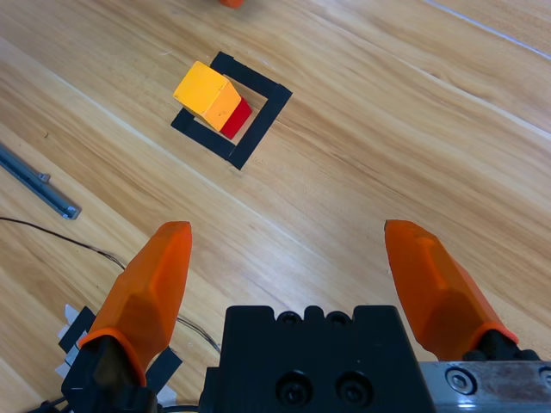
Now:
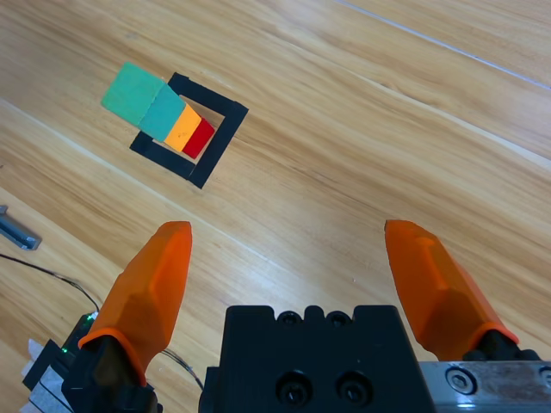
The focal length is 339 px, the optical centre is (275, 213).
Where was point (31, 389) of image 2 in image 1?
[67, 351]
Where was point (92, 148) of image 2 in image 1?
[134, 123]
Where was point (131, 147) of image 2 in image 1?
[172, 124]
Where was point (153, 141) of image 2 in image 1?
[194, 119]
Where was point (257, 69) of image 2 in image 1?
[304, 52]
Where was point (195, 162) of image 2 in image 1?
[235, 142]
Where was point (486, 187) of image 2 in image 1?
[535, 187]
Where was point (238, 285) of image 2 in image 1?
[270, 268]
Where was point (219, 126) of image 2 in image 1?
[262, 108]
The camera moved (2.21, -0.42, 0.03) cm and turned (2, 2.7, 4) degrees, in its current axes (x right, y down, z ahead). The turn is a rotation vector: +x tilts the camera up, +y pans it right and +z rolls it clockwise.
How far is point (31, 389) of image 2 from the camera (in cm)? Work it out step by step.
In image 1: (67, 351)
Lens distortion: small
With the camera's turn undone = (67, 351) rotated by (-2, -2.7, -4) degrees = (52, 385)
Disparity in x = 52 - 31 = 21 px
Pixels from centre = 52 - 275 = -223 px
Depth = (focal length * move right - pixels from centre * move ahead) / disparity = (339 * 2.21 - (-223) * 0.03) / 21 = (749.19 - (-6.69)) / 21 = 755.88 / 21 = 36.0 cm
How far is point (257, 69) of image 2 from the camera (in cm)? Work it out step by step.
In image 1: (304, 52)
Lens distortion: small
With the camera's turn undone = (304, 52) rotated by (-2, -2.7, -4) degrees = (277, 66)
Disparity in x = 277 - 257 = 20 px
Pixels from centre = 277 - 275 = 2 px
Depth = (focal length * move right - pixels from centre * move ahead) / disparity = (339 * 2.21 - 2 * 0.03) / 20 = (749.19 - 0.06) / 20 = 749.13 / 20 = 37.5 cm
